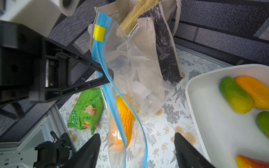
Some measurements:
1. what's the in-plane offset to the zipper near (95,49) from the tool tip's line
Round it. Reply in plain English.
You point straight at the zipper near (95,49) after moving 6 cm to the left and 7 cm up.
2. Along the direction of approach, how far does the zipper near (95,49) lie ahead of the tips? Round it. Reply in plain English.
The approach-axis offset between the TCP and the zipper near (95,49) is 7 cm.
